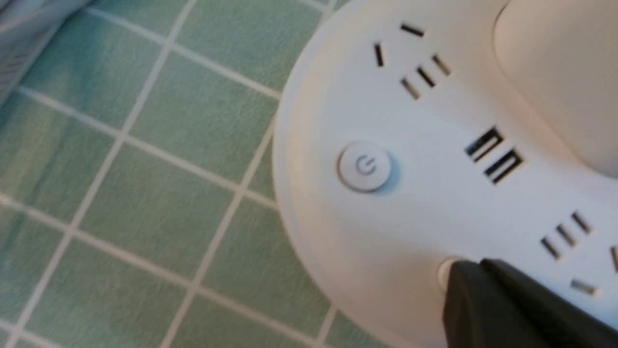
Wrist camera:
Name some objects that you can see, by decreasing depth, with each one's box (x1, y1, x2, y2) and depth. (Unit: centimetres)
1. white round plastic device: [273, 0, 618, 348], 12.9 cm
2. white plastic object: [337, 141, 392, 192], 12.6 cm
3. white plastic object: [495, 0, 618, 177], 11.0 cm

